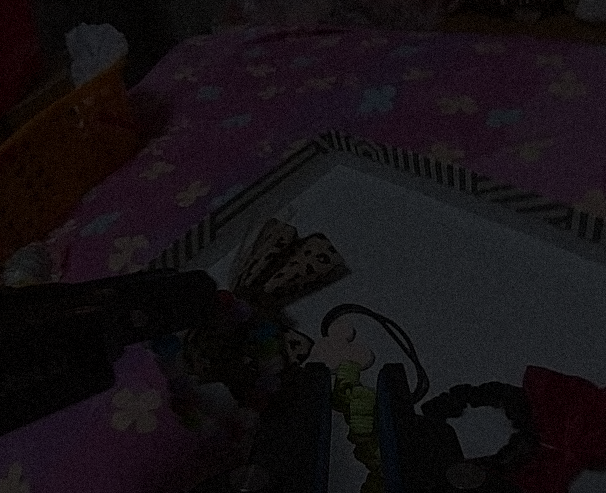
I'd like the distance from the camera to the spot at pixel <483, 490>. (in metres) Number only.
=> 0.071
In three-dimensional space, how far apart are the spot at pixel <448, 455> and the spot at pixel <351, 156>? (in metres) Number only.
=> 0.352
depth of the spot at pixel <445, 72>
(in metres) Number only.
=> 0.542
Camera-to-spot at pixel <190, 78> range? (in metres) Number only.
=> 0.701
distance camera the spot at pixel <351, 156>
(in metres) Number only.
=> 0.417
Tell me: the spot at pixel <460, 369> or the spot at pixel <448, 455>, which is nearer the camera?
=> spot at pixel <448, 455>
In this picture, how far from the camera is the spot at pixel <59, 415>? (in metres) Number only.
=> 0.319
